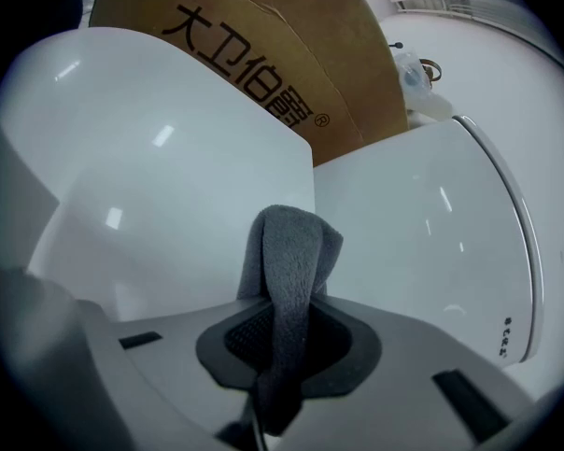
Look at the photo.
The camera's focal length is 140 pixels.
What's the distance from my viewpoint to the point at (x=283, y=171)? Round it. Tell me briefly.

The point at (x=283, y=171) sits 17 centimeters from the camera.

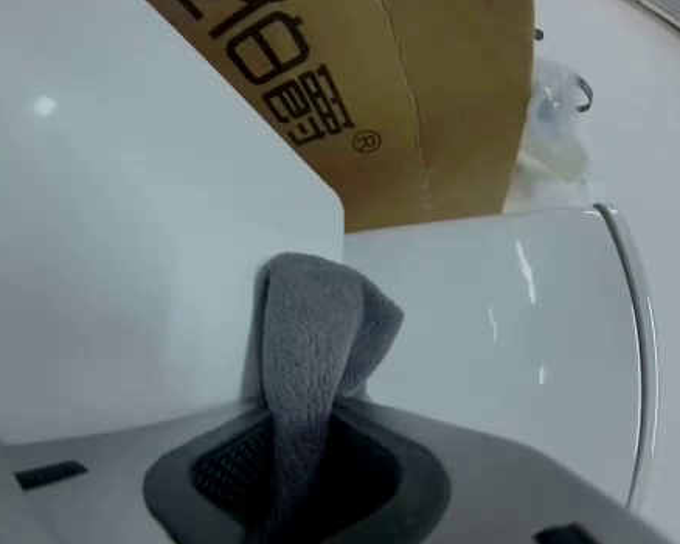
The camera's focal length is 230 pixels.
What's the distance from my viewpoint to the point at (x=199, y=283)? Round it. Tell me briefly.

The point at (x=199, y=283) sits 8 centimeters from the camera.

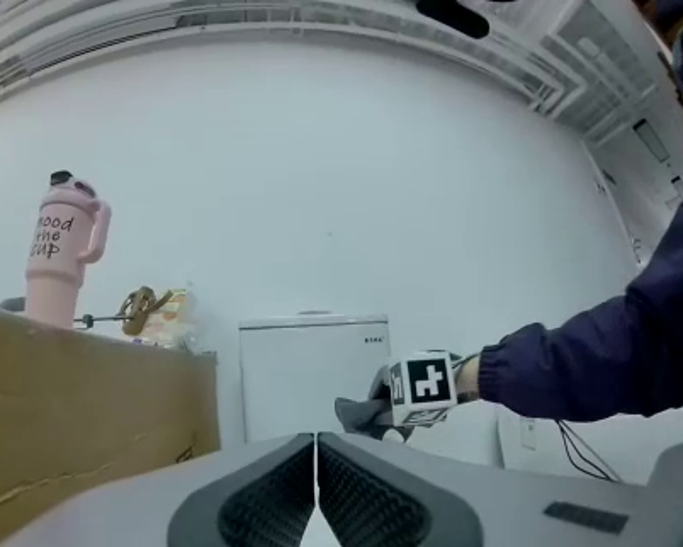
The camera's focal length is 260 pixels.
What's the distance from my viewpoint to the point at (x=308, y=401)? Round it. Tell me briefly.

The point at (x=308, y=401) sits 51 centimeters from the camera.

